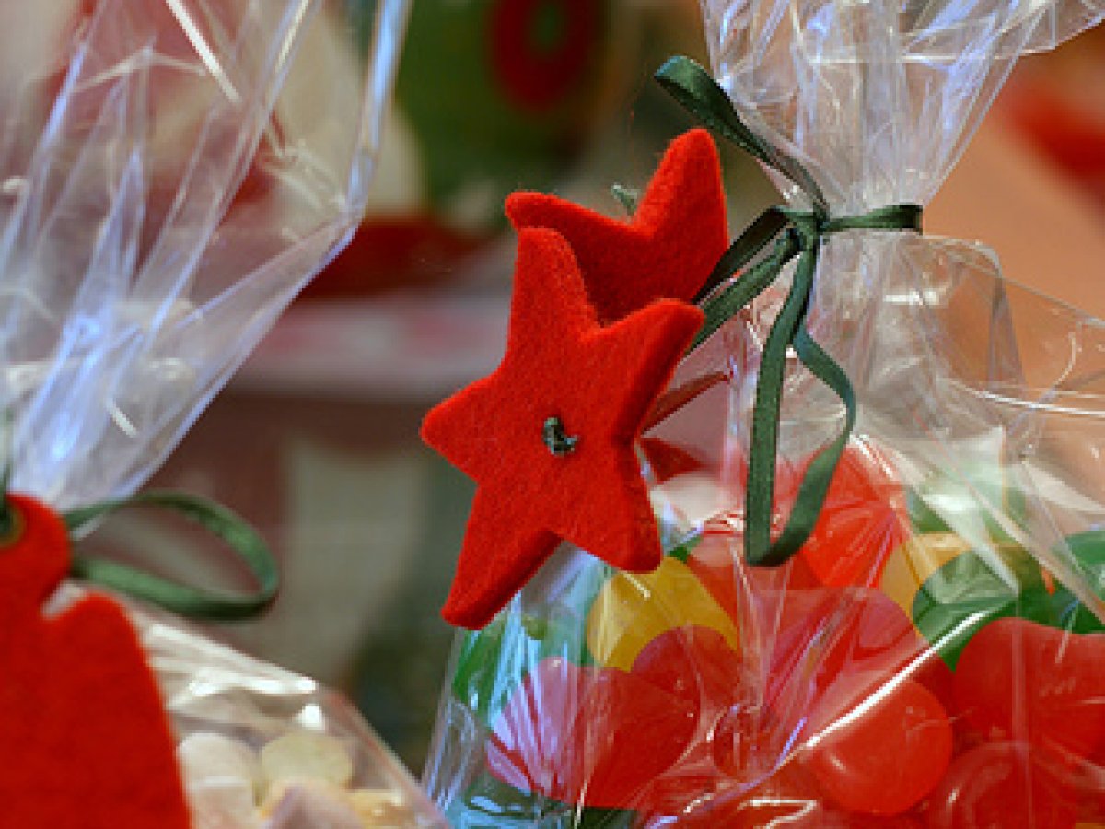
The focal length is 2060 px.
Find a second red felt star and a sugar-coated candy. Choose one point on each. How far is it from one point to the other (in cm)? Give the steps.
Second red felt star: at (554, 432), depth: about 26.3 cm
Sugar-coated candy: at (306, 758), depth: about 25.5 cm
Difference across the image: about 5.1 cm
Depth difference = 26.3 - 25.5 = 0.8 cm
Straight-line distance = sqrt(difference across the image^2 + depth difference^2) = sqrt(5.1^2 + 0.8^2) = 5.2 cm
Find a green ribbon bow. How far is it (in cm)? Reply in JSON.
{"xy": [789, 317], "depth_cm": 27.8}
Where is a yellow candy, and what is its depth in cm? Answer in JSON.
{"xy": [651, 612], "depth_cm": 28.1}
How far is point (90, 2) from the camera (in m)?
0.272
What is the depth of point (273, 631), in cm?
37.7
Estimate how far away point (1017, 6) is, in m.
0.292
